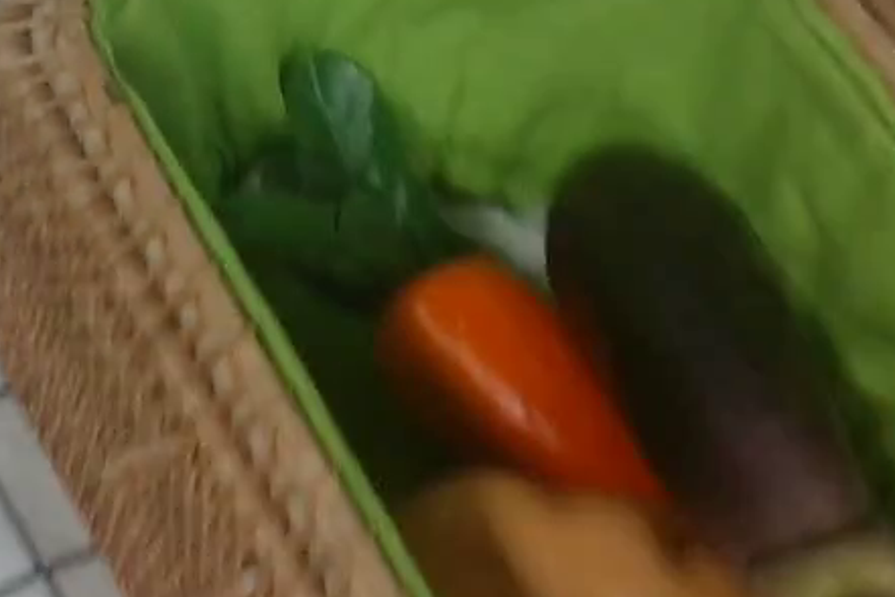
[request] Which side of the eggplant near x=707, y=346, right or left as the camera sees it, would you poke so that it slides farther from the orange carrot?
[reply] left
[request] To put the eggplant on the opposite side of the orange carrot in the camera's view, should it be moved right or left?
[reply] left
